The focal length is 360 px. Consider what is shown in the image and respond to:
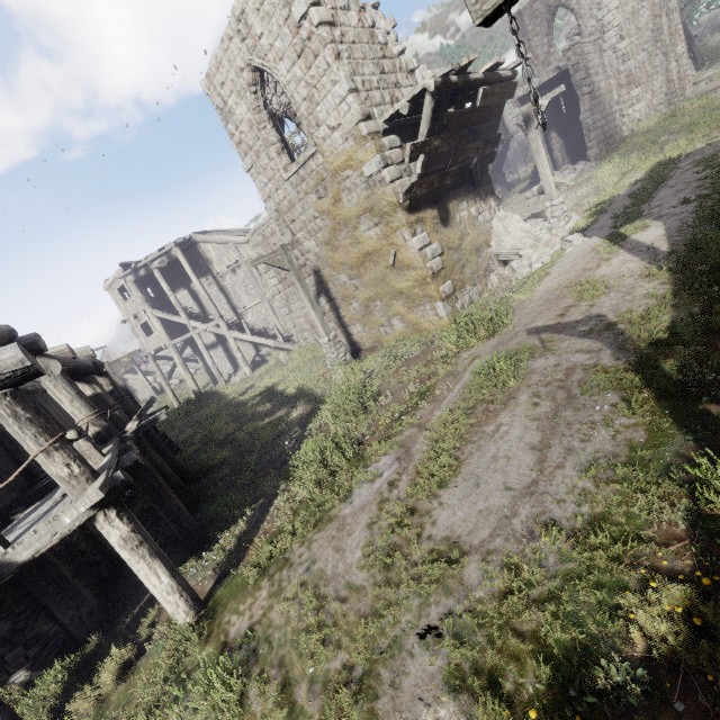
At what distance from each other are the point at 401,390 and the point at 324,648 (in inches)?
244

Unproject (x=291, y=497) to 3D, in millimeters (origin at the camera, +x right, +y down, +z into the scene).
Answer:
(-1523, 3083, 8055)

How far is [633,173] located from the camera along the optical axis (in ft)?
51.4

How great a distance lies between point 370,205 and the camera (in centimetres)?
1112

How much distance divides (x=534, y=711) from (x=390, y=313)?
11.1m

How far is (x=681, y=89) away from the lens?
2175cm

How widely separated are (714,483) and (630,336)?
11.2 ft

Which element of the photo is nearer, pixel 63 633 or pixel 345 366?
pixel 63 633

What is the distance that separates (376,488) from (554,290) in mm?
7330

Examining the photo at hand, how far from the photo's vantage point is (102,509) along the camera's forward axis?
5.29 metres

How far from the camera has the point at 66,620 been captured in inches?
264

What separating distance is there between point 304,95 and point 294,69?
0.68 metres

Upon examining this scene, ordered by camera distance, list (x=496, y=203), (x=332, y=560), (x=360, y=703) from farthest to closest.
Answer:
(x=496, y=203)
(x=332, y=560)
(x=360, y=703)

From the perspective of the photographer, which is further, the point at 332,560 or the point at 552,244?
the point at 552,244

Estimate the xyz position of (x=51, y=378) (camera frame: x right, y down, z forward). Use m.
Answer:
(-6.04, 0.36, 7.04)

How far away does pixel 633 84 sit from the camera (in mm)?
22797

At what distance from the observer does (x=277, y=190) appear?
1355cm

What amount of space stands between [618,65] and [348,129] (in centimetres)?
2419

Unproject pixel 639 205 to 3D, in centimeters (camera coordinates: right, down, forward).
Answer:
(925, -512, 1191)

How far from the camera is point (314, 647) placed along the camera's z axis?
159 inches

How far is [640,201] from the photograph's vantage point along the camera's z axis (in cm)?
1211

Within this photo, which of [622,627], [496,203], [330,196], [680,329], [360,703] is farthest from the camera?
[496,203]

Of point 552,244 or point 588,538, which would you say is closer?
point 588,538
